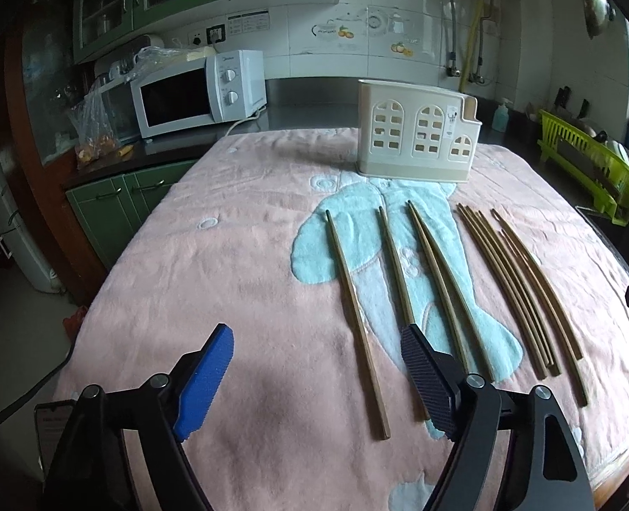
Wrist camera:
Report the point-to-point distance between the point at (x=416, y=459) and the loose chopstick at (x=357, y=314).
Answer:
0.119m
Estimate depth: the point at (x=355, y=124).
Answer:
0.670m
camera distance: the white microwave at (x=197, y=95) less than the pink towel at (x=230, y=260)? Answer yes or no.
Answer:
no
